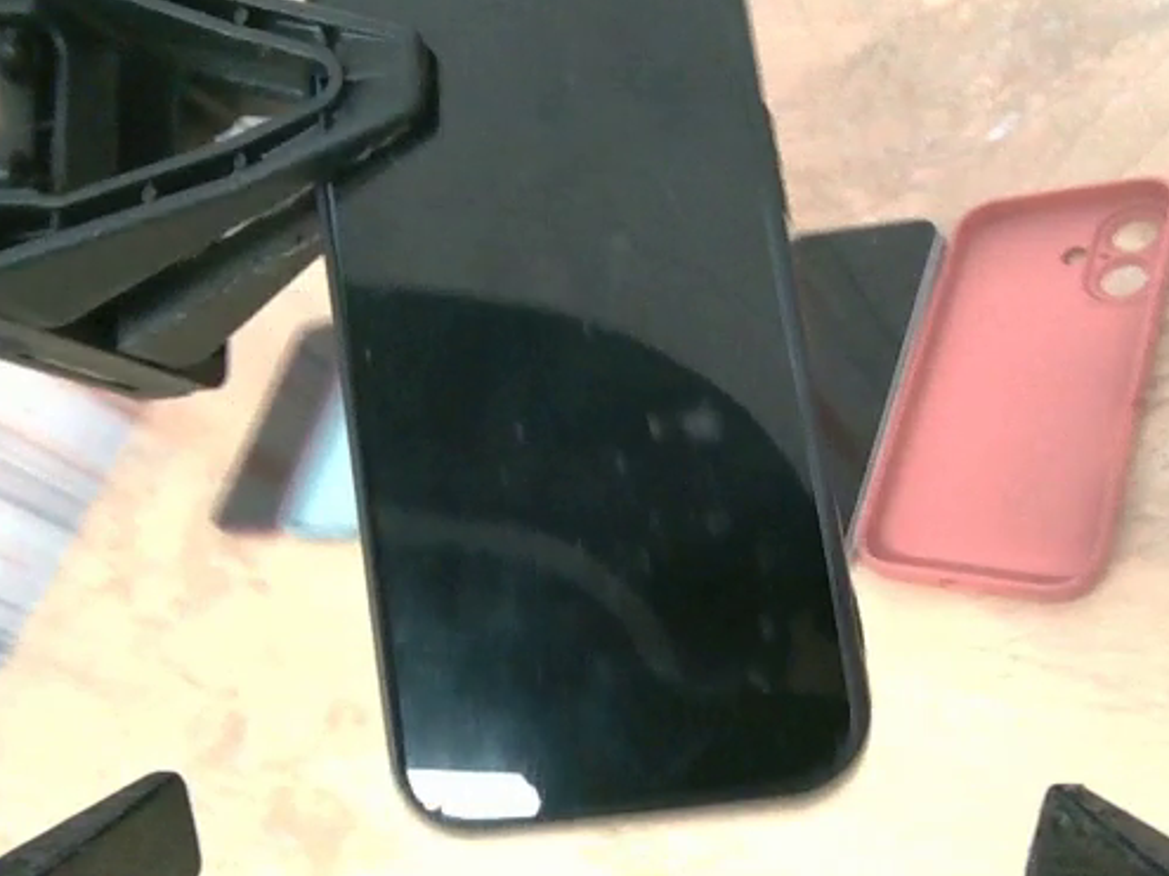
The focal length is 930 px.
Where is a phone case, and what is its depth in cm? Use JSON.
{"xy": [997, 478], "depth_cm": 29.8}
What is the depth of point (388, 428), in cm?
14.8
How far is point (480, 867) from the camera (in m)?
0.341
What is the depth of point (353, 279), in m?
0.153
